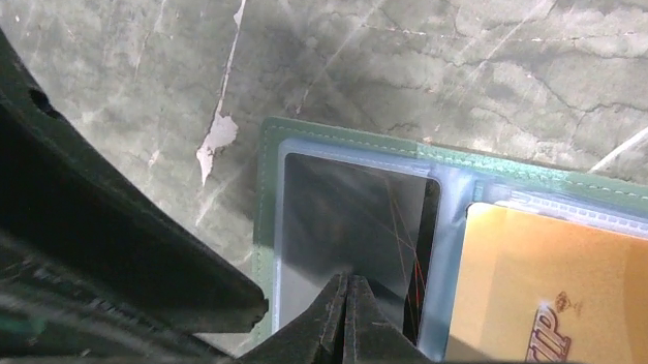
Prompt: In the camera's view, which direction should the gripper travel to reach the gold card at (x=578, y=293), left or right?
Response: Right.

Prompt: To close up the packing gap between the gripper and the gold card at (x=578, y=293), which direction should the gold card at (x=578, y=293) be pushed, as seen from the camera, left or right?
Response: Left.

